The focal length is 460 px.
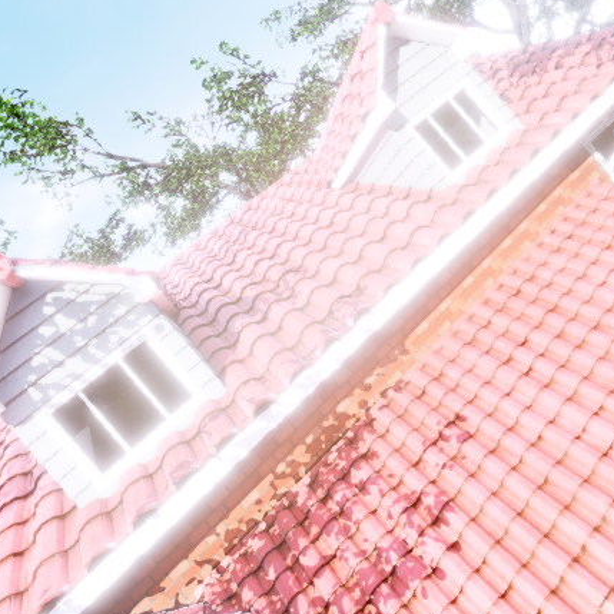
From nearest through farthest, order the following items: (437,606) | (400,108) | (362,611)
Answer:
(437,606) < (362,611) < (400,108)

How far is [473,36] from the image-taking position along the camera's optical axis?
6547mm

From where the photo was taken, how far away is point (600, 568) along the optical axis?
3.97 m

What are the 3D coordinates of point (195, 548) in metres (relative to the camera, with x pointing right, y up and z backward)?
(-1.22, -2.66, -5.46)

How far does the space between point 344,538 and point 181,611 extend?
1.85 m

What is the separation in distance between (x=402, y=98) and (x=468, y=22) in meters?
11.9

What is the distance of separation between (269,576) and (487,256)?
16.0ft

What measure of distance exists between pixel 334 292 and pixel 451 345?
1732mm

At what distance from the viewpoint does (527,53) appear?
30.6ft

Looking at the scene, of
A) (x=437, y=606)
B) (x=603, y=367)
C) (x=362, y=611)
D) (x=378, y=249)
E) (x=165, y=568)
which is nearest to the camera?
(x=437, y=606)

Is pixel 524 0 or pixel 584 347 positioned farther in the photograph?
pixel 524 0

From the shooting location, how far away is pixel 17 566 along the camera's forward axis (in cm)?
525

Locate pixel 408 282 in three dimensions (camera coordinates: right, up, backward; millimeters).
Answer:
(1273, 321, -5594)

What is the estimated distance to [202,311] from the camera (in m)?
7.68

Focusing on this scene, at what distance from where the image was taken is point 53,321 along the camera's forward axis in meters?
5.49

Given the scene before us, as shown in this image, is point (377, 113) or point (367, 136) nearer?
point (377, 113)

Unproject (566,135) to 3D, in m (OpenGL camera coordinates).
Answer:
(3.81, 2.53, -6.27)

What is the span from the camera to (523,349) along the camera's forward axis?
5.56m

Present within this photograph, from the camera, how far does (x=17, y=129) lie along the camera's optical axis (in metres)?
15.9

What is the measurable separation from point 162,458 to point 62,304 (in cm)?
211

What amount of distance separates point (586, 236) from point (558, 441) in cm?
325

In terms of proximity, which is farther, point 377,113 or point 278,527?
point 377,113

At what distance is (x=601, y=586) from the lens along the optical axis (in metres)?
3.86
